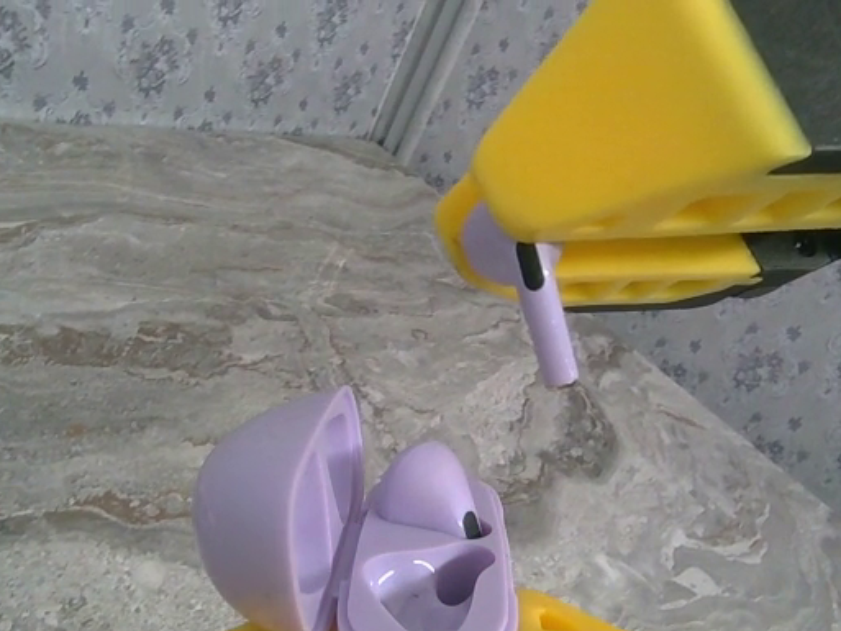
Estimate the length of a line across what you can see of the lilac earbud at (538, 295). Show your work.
True size ~ 2.7 cm
Edges: (481, 204), (573, 350)
Size in the image = sqrt((573 - 481)**2 + (350 - 204)**2) = 173 px
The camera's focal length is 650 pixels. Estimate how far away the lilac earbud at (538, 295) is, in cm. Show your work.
Depth = focal length * true size / size in the image = 650 * 2.7 / 173 = 10.1 cm
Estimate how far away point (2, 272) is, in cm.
31.5
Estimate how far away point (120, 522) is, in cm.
24.8
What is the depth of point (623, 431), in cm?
47.4
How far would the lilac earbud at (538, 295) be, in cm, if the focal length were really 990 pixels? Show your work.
Depth = focal length * true size / size in the image = 990 * 2.7 / 173 = 15.5 cm
